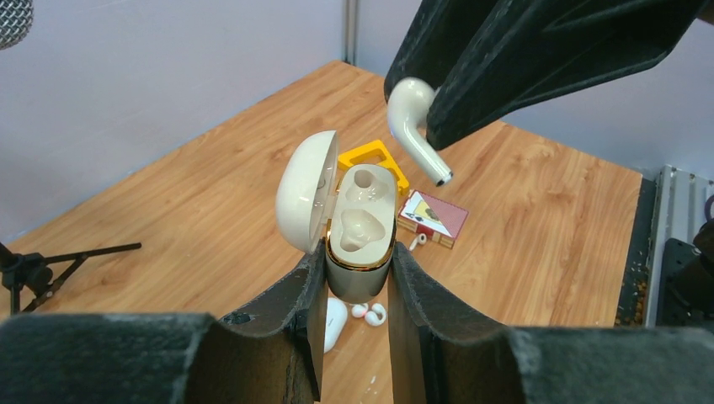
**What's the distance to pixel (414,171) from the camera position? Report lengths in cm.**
62.8 centimetres

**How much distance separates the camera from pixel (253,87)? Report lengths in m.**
0.728 metres

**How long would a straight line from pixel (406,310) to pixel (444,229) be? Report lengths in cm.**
44.3 centimetres

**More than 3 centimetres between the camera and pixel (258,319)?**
yep

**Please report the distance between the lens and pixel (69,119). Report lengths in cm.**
48.0 centimetres

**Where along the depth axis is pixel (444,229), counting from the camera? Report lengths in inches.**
20.3 inches

